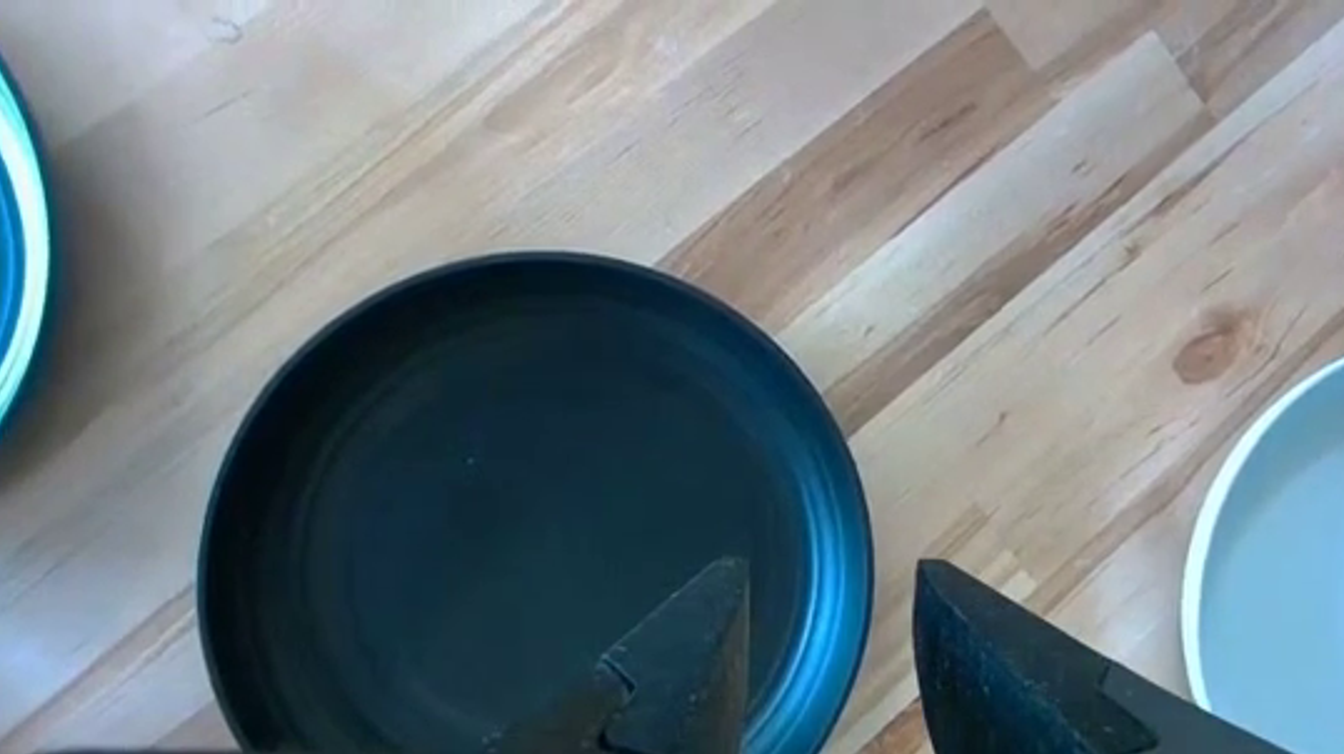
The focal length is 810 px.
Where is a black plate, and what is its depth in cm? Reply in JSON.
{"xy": [543, 435], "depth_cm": 26.2}
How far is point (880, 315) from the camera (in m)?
0.29
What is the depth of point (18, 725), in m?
0.24
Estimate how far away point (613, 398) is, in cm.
26.4
